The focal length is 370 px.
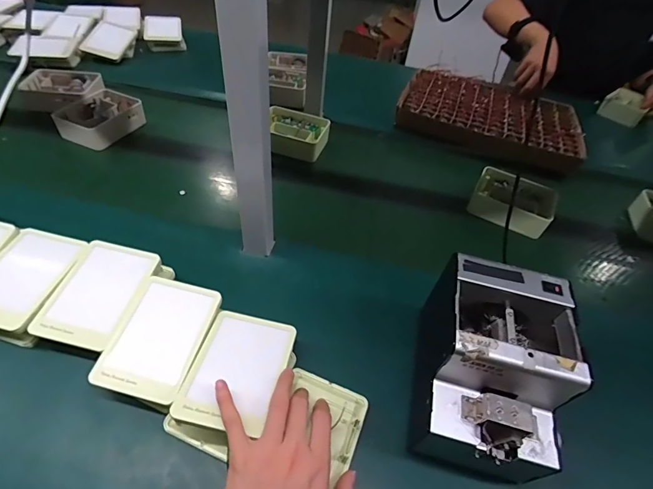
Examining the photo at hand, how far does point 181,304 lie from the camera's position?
17.89 inches

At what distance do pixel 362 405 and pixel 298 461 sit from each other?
11.7 centimetres

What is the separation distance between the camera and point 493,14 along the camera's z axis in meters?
1.02

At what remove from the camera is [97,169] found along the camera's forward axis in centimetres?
69.5

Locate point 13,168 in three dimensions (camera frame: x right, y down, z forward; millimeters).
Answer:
(-543, -133, 641)

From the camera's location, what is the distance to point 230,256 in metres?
0.57

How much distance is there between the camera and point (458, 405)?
0.37 m

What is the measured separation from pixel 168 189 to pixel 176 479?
1.563 ft

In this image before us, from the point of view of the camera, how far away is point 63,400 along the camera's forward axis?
0.43m

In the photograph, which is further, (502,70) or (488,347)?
(502,70)

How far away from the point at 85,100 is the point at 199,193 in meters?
0.36

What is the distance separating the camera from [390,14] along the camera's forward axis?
2.17m

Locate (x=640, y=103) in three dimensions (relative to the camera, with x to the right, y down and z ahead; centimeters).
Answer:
(86.3, -38.7, 101.6)

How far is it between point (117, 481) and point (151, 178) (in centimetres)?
49.7

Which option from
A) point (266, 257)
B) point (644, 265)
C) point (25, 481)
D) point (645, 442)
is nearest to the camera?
point (25, 481)

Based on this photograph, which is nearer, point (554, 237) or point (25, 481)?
point (25, 481)

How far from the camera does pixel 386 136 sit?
878 millimetres

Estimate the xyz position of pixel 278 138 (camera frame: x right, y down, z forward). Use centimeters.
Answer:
(-9.8, -21.6, 75.0)

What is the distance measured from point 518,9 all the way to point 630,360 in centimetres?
86.1

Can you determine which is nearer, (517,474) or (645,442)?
(517,474)

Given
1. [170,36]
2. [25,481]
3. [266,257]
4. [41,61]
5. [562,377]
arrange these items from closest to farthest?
1. [562,377]
2. [25,481]
3. [266,257]
4. [41,61]
5. [170,36]

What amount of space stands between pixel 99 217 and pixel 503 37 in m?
1.08

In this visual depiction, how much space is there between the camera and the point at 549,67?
0.92 m
